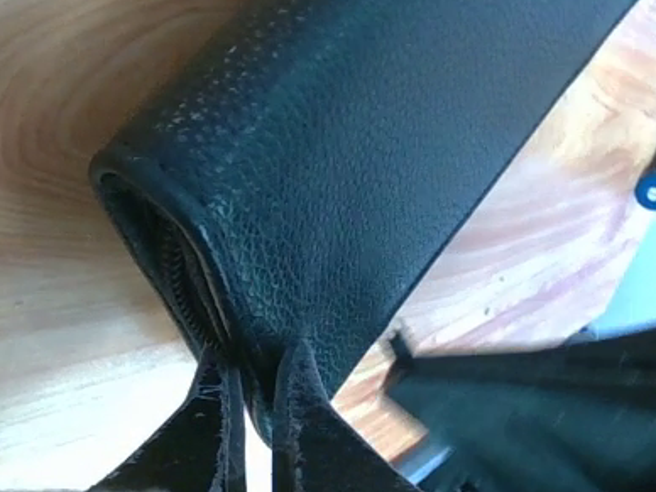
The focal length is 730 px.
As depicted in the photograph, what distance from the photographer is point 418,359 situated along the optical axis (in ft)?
0.698

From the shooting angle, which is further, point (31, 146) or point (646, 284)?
point (646, 284)

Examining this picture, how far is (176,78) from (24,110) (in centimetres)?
2.7

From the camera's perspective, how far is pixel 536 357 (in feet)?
0.684

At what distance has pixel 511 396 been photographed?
20.0cm

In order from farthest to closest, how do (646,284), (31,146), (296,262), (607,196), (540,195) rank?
1. (646,284)
2. (607,196)
3. (540,195)
4. (296,262)
5. (31,146)

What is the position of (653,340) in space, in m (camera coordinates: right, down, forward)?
(0.088, 0.026, 0.206)

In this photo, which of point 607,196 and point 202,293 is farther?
point 607,196

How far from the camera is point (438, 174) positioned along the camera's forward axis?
0.172 meters

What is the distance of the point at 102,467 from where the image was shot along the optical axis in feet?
0.556

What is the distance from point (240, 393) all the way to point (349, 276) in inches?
1.82

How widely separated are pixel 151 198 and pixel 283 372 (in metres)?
0.036

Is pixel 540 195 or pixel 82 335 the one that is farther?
pixel 540 195

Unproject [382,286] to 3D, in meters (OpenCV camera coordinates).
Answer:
(0.011, 0.009, 0.161)

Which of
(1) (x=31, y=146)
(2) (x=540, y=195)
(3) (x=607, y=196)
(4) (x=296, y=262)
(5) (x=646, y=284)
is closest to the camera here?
(1) (x=31, y=146)

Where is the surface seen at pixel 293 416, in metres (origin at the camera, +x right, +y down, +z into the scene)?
(-0.005, 0.024, 0.101)

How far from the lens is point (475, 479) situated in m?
0.218

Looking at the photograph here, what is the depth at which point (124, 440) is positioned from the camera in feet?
0.562

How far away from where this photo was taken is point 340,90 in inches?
5.42

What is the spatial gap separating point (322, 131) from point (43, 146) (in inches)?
1.94

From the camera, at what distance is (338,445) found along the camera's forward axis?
0.301 feet

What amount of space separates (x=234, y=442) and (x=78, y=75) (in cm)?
6.4

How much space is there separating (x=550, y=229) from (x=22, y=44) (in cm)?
34.7
